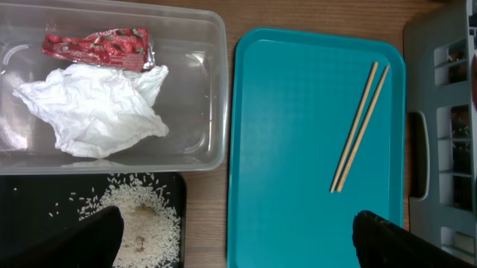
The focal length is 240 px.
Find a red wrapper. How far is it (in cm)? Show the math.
Position in the image: (116, 48)
Edge pixels: (42, 49), (150, 49)
Apparent size = 150 - 42 = 108 px
True size ≈ 13.3 cm
Distance = focal length * true size / apparent size = 240 * 13.3 / 108 = 29.6 cm
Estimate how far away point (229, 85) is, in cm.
38.3
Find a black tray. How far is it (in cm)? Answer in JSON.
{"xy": [28, 225], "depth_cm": 33.3}
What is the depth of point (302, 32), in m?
0.396
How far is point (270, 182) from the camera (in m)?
0.392
